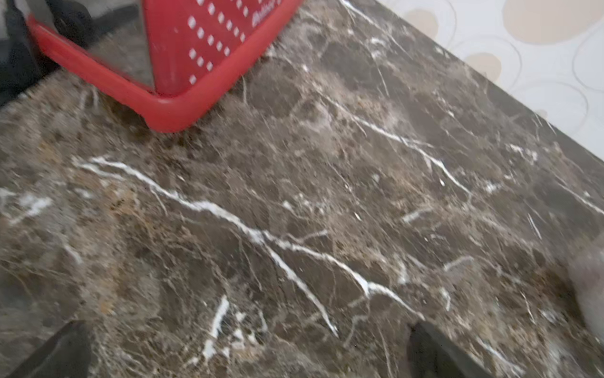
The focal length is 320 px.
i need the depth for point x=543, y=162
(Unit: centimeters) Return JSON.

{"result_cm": 47.1}

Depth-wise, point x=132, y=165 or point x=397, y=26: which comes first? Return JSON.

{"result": "point x=132, y=165"}

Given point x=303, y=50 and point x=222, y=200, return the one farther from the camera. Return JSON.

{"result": "point x=303, y=50"}

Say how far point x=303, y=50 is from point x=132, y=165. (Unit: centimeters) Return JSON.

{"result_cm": 23.5}

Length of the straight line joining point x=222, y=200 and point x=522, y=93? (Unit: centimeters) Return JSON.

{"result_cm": 51.1}

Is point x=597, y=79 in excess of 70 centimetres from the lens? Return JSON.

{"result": false}

